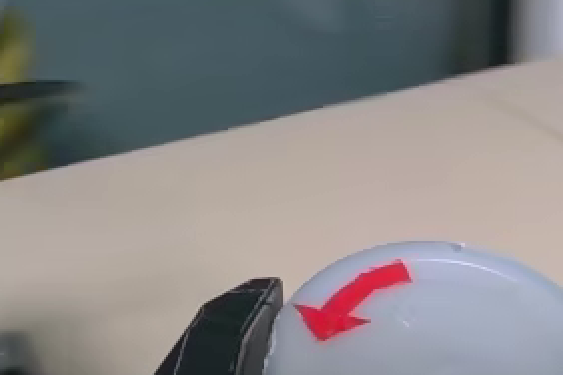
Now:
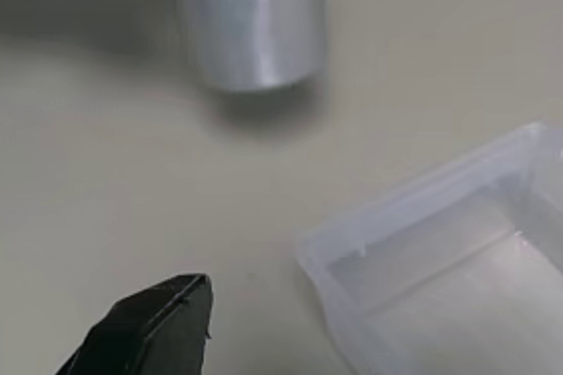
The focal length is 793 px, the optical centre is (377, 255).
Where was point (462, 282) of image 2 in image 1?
out of view
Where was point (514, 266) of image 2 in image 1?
out of view
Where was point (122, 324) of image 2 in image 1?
on the gripper
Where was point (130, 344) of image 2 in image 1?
on the gripper
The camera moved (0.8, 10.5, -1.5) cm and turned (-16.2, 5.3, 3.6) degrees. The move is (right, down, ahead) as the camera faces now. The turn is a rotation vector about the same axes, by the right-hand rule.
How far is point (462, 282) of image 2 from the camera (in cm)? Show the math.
Match in image 1: out of view, so can't triangulate
Depth ~ 29.9 cm
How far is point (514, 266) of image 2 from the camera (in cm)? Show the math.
Match in image 1: out of view, so can't triangulate
Depth ~ 30.4 cm
